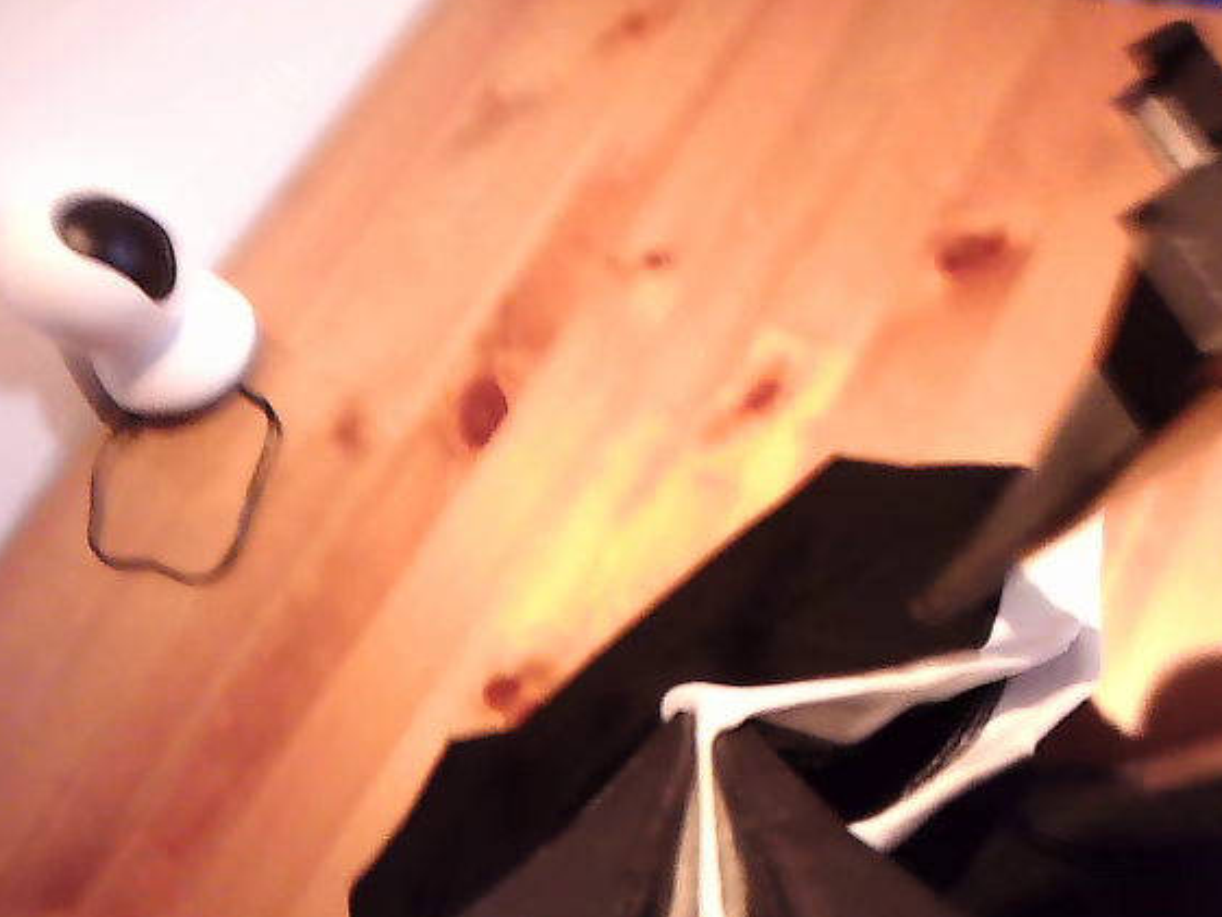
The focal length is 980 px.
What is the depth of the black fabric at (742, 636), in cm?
36.0
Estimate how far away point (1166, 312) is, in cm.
15.5
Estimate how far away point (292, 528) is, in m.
0.473
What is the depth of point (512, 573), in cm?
42.6
